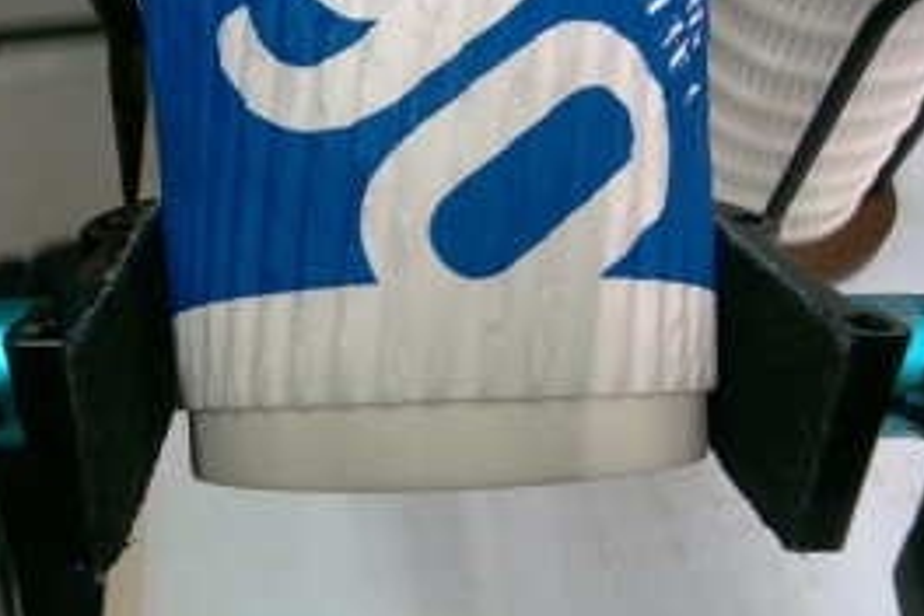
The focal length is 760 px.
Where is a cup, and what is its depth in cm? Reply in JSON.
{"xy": [428, 29], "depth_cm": 7.5}
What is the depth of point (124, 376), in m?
0.086
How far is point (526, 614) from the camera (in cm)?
21.9
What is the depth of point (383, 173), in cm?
7.6
